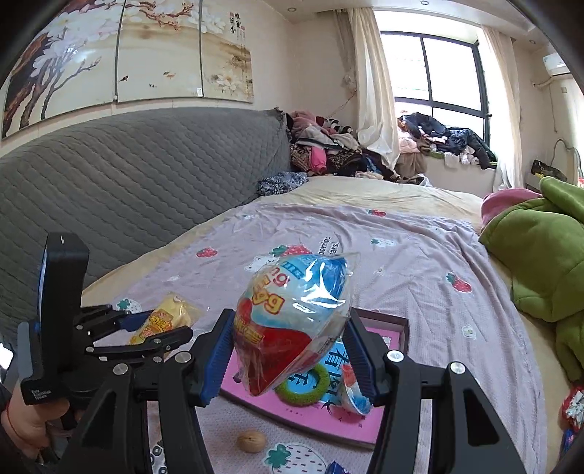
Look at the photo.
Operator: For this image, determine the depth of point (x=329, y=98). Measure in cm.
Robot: 213.3 centimetres.
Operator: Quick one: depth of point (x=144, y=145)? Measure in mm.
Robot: 676 millimetres.
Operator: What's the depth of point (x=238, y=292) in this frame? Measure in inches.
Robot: 19.3 inches.
